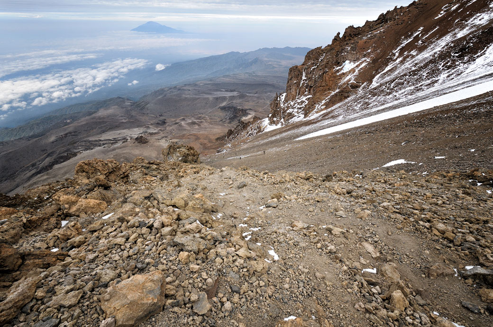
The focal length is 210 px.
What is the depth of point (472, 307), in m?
3.836
